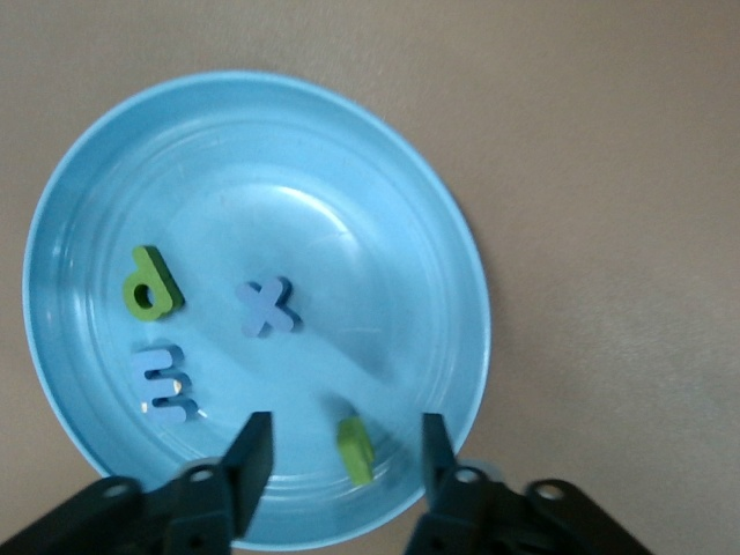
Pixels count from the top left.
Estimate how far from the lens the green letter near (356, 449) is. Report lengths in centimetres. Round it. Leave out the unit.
19
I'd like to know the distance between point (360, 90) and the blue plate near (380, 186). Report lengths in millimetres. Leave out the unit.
42
